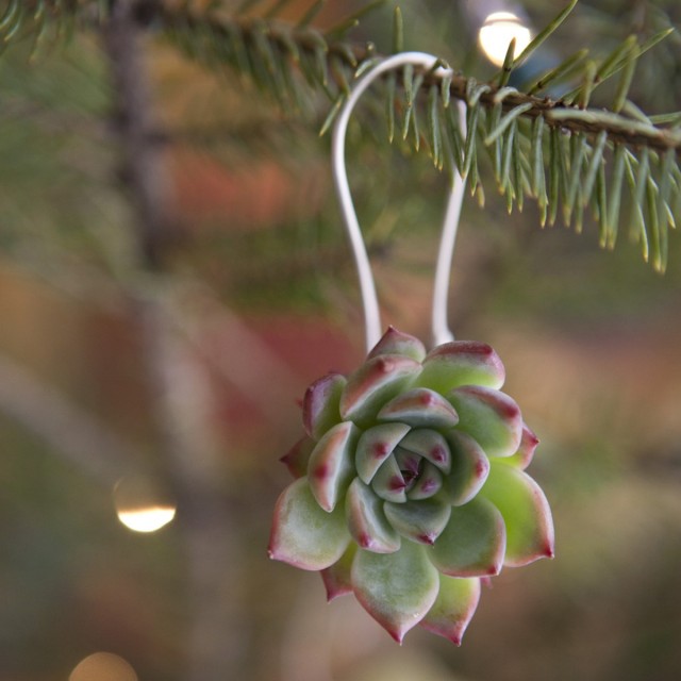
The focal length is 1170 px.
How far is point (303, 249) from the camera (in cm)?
29.2
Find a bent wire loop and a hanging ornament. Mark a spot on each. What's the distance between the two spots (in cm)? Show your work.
Bent wire loop: at (352, 218), depth ≈ 21.4 cm
Hanging ornament: at (410, 457), depth ≈ 20.6 cm
Difference across the image ≈ 4.4 cm
Depth difference = 21.4 − 20.6 = 0.8 cm
Straight-line distance = √(difference across the image² + depth difference²) = √(4.4² + 0.8²) = 4.5 cm
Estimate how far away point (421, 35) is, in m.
0.313
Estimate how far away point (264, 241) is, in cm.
31.4
